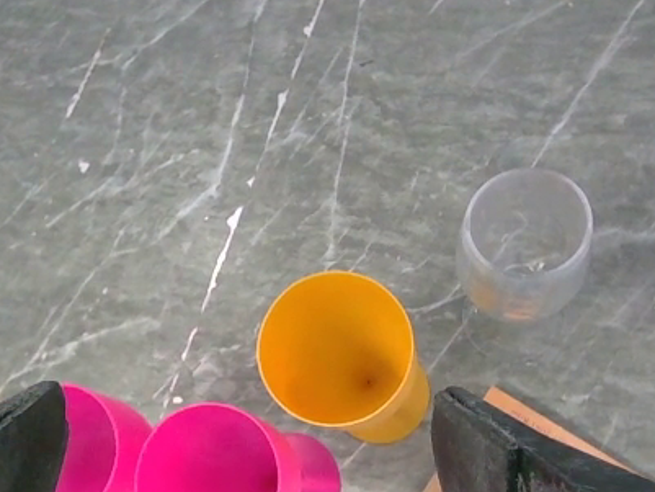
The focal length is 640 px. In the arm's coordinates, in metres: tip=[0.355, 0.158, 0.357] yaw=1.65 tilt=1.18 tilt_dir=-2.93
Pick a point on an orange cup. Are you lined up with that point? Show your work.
Orange cup: at (338, 366)
Where the gripper would land, going straight down: (420, 466)
Offset right in the picture ~ -0.041 m
Offset up in the picture ~ 0.060 m
Picture right, in the arm's axes = (cos(yaw), sin(yaw)) = (cos(1.65), sin(1.65)) = (-0.079, 0.997)
Picture up, in the arm's axes = (-sin(yaw), cos(yaw)) = (-0.997, -0.079)
Move = offset right * picture right + offset up * picture up = -0.041 * (-0.079, 0.997) + 0.060 * (-0.997, -0.079) = (-0.057, -0.046) m
New position = tip + move = (0.355, 0.158) + (-0.057, -0.046) = (0.298, 0.112) m
Distance to move = sqrt((-0.057)**2 + (-0.046)**2) = 0.073 m
Lined up (within 0.02 m)? 0.073 >= 0.02, so no
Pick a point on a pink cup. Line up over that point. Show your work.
Pink cup: at (226, 481)
Where the gripper would land, going straight down: (420, 466)
Offset right in the picture ~ -0.115 m
Offset up in the picture ~ -0.013 m
Picture right, in the arm's axes = (cos(yaw), sin(yaw)) = (cos(1.65), sin(1.65)) = (-0.079, 0.997)
Picture up, in the arm's axes = (-sin(yaw), cos(yaw)) = (-0.997, -0.079)
Move = offset right * picture right + offset up * picture up = -0.115 * (-0.079, 0.997) + (-0.013) * (-0.997, -0.079) = (0.022, -0.114) m
New position = tip + move = (0.355, 0.158) + (0.022, -0.114) = (0.377, 0.044) m
Distance to move = sqrt(0.022**2 + (-0.114)**2) = 0.116 m
Lined up before the move (within 0.02 m)? 0.116 >= 0.02, so no
